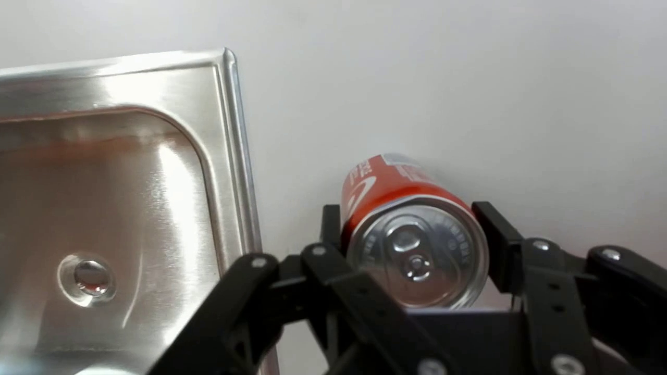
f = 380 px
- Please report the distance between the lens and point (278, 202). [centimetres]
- About 27.1 cm from the camera.
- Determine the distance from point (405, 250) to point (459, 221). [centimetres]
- About 2.3 cm.
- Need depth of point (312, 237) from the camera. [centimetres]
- Maybe 27.6 cm.
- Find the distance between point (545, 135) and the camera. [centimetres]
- 24.8 cm from the camera.
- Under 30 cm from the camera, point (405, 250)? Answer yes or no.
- yes
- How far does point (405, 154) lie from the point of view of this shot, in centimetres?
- Depth: 25.7 cm.
